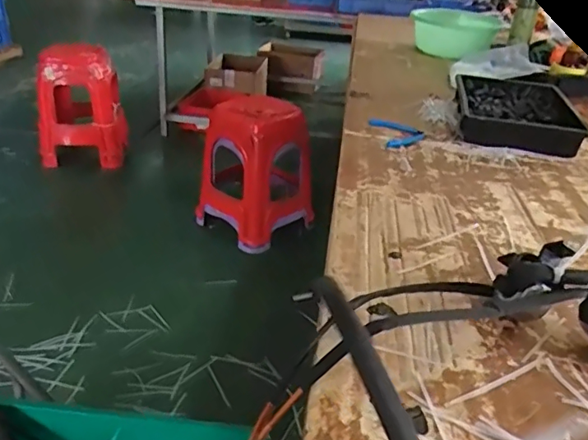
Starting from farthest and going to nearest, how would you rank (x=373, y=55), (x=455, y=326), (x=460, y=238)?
(x=373, y=55) > (x=460, y=238) > (x=455, y=326)

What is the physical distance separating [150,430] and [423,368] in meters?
0.563

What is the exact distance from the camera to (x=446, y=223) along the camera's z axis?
32.11 inches

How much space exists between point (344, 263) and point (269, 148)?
49.18 inches

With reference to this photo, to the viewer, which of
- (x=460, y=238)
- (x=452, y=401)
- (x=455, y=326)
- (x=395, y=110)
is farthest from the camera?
(x=395, y=110)

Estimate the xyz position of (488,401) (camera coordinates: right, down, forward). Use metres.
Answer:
(0.184, 0.173, 0.508)

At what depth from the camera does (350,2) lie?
8.261 ft

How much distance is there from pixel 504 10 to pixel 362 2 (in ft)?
2.056

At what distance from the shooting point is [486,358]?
0.561 meters

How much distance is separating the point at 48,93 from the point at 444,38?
5.619 feet

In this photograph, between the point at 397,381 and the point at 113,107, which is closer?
the point at 397,381

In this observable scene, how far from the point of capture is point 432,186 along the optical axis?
925 millimetres

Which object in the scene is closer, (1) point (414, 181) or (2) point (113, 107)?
(1) point (414, 181)

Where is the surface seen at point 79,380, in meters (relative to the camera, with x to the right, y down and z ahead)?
(-0.562, 0.421, 1.364)

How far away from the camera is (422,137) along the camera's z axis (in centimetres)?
112.5

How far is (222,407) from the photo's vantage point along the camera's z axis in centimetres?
145.1

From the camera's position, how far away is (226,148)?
1939mm

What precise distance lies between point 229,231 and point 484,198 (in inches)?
49.99

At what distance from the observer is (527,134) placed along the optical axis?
3.607 ft

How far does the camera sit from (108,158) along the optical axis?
2.517 m

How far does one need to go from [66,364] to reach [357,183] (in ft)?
3.222

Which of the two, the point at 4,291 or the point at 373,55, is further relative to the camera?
the point at 373,55

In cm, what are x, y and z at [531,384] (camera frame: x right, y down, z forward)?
(23.5, 16.3, 53.4)
